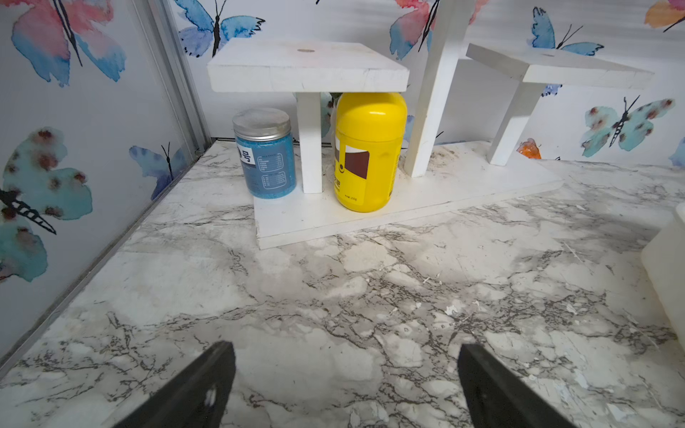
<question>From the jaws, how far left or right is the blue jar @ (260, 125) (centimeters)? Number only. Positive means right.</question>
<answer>-8.9</answer>
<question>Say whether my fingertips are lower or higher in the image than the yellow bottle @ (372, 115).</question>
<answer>Lower</answer>
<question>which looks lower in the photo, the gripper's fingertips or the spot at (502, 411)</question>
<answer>The spot at (502, 411)</answer>
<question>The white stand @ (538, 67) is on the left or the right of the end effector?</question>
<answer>right</answer>
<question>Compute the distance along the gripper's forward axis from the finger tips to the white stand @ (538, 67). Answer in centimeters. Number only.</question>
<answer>22.6</answer>
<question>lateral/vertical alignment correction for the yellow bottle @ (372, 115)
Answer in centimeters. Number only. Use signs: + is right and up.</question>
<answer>+2.4, +6.8</answer>
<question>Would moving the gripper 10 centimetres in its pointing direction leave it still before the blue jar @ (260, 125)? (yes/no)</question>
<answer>Yes</answer>
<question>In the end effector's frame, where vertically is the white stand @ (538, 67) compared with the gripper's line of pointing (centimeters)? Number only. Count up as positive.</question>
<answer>+10.7</answer>
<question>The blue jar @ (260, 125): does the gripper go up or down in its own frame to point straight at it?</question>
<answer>up</answer>
